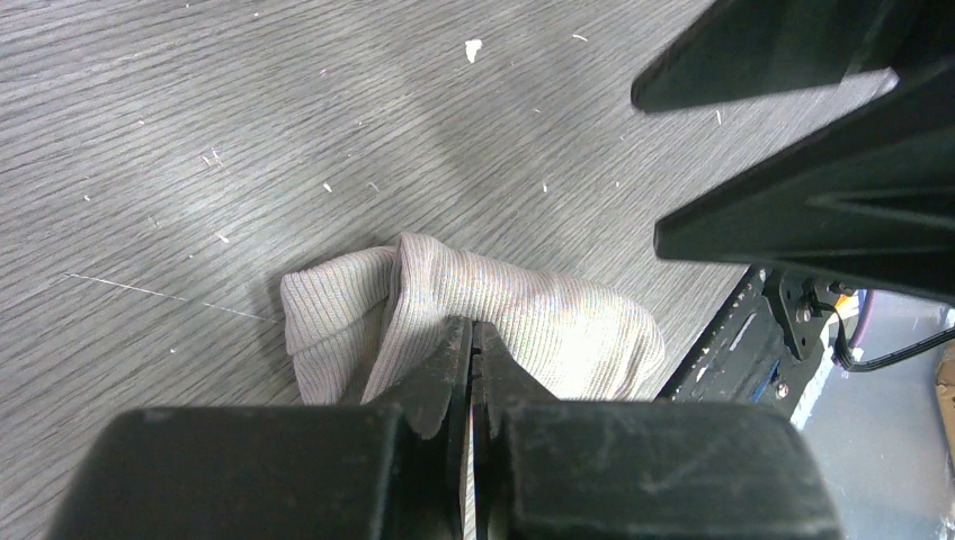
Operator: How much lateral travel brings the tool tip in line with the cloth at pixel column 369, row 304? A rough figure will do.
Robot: left 0.03 metres
